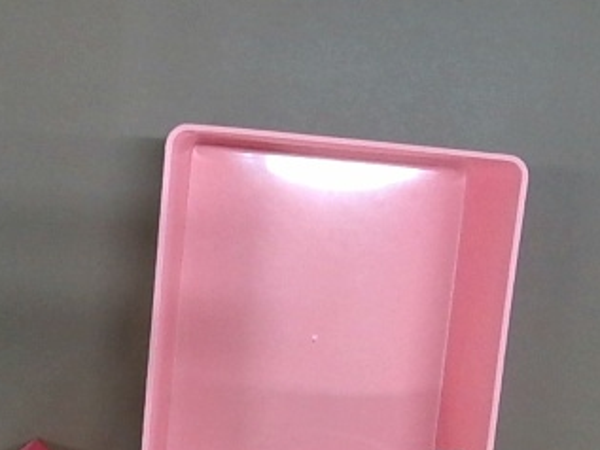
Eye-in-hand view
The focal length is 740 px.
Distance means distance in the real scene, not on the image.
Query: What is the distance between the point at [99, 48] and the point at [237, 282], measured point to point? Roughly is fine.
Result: 21 cm.
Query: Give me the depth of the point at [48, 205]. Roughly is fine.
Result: 56 cm.
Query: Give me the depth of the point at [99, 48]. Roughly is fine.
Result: 55 cm.
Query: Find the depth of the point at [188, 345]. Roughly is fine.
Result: 58 cm.
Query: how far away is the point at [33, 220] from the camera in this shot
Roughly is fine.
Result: 56 cm.
